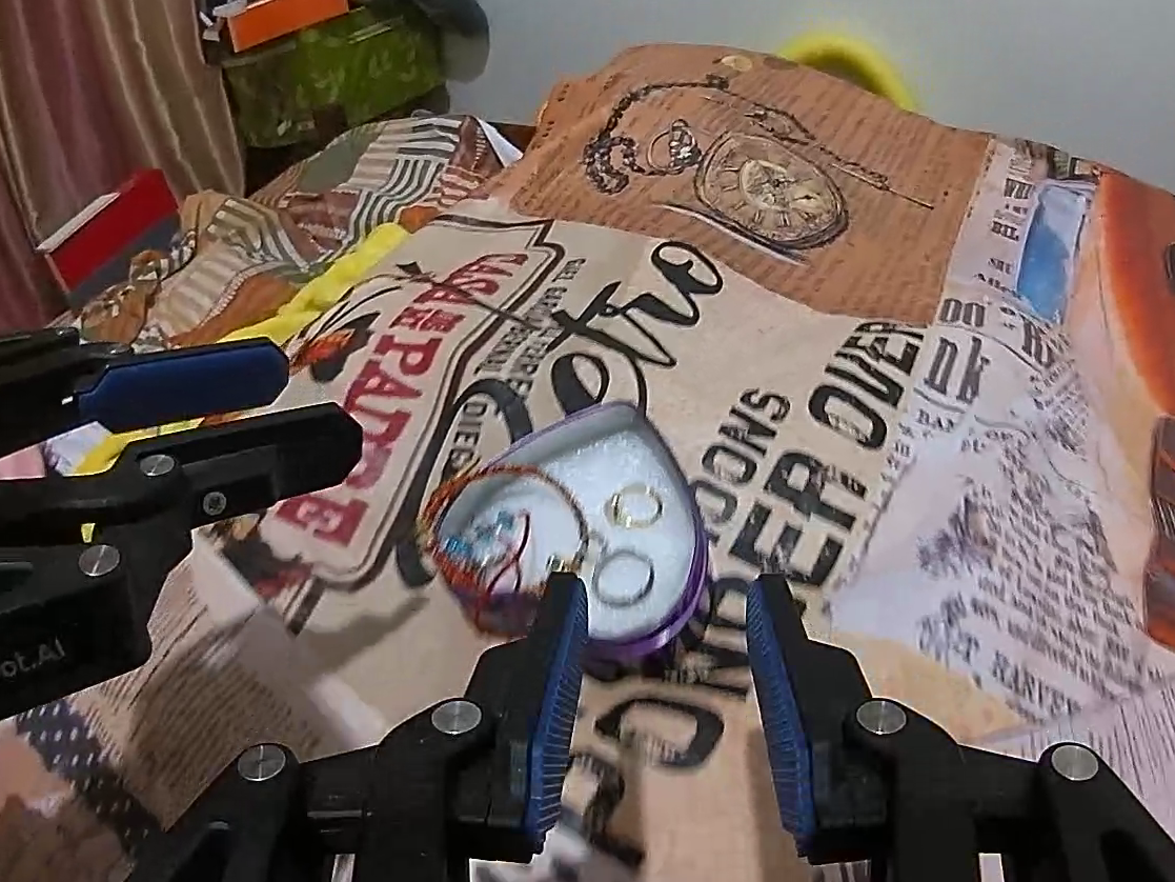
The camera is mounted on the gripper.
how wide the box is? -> 9.6 cm
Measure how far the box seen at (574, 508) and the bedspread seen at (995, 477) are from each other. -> 18.8 cm
